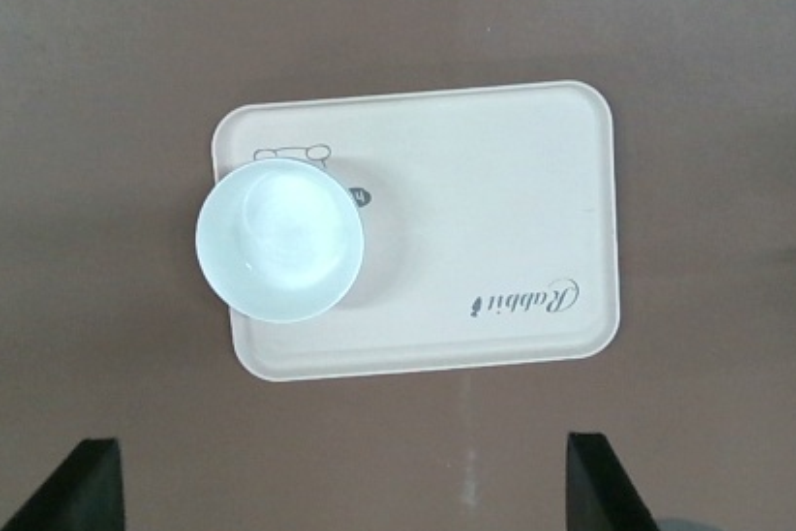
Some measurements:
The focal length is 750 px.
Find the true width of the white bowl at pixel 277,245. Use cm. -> 11.9
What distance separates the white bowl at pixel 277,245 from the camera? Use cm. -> 57.4
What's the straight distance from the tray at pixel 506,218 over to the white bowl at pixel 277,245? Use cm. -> 17.8
